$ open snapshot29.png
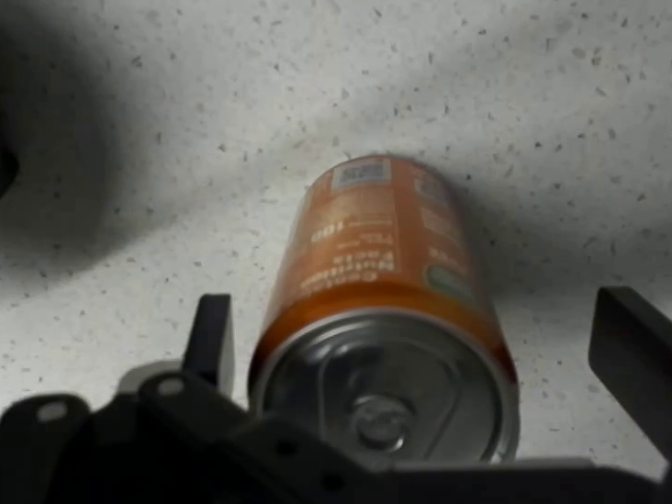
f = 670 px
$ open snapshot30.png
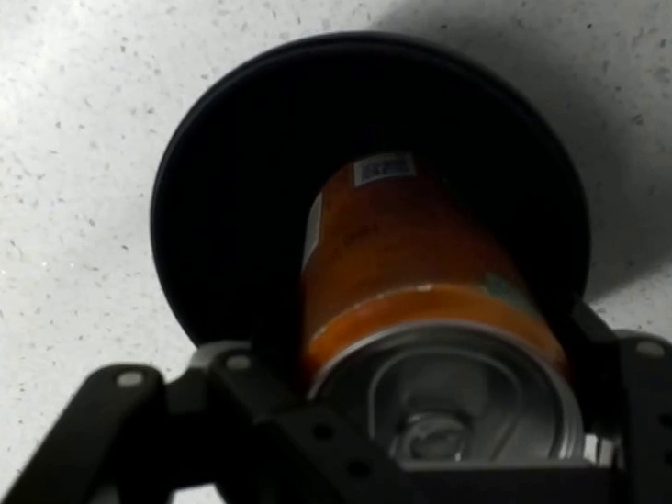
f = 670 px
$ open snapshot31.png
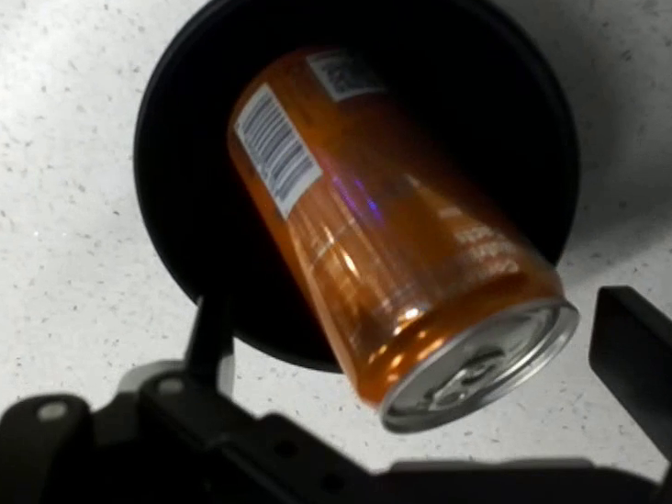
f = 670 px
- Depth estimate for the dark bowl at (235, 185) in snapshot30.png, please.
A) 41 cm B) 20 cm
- B
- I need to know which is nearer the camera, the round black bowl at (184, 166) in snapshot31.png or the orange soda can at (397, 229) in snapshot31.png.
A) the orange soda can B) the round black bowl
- A
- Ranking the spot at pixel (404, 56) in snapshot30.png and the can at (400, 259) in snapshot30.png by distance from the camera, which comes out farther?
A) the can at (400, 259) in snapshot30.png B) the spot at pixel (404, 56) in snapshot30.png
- B
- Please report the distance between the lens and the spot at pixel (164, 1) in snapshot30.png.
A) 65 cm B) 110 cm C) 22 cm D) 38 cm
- C
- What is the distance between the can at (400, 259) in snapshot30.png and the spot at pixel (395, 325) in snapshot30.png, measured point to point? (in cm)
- 2 cm.
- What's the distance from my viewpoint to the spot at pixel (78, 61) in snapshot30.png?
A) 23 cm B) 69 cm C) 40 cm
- A
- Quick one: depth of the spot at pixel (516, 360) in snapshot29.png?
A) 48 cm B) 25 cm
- B
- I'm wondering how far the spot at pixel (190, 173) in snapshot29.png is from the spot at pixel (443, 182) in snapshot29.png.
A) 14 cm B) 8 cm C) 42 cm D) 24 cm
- B
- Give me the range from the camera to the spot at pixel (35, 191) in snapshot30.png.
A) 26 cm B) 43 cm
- A
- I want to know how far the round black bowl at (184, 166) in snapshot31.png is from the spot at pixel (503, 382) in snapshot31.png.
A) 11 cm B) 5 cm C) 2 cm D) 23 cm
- A
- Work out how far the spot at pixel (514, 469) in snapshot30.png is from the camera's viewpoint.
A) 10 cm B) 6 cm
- A
